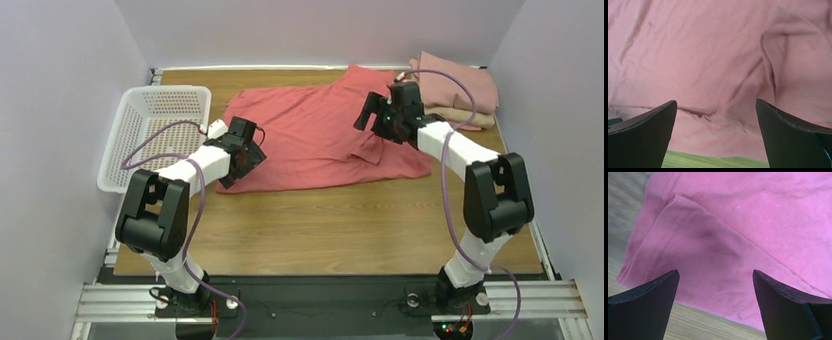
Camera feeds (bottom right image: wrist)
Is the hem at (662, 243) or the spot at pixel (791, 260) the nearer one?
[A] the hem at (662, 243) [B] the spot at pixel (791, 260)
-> [A] the hem at (662, 243)
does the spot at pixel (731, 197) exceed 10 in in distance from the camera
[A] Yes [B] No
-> [B] No
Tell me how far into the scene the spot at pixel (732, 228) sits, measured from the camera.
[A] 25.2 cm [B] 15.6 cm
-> [B] 15.6 cm
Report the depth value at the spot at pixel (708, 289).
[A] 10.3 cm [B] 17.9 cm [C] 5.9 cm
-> [B] 17.9 cm
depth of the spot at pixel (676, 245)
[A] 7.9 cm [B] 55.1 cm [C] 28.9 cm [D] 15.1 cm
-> [D] 15.1 cm
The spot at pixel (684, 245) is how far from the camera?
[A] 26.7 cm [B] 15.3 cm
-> [B] 15.3 cm
